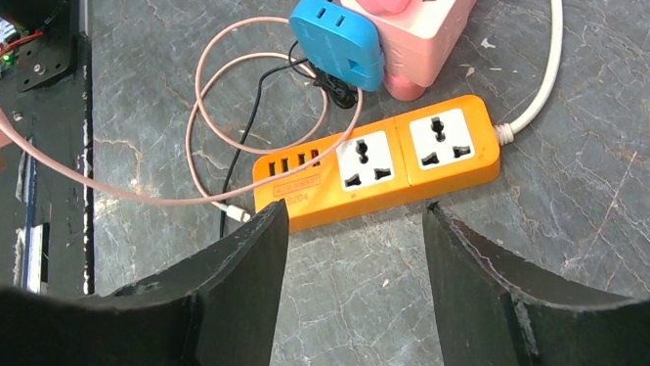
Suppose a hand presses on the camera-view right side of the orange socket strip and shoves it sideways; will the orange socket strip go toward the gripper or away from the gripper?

Toward the gripper

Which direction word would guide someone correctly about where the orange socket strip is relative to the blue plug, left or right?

Right

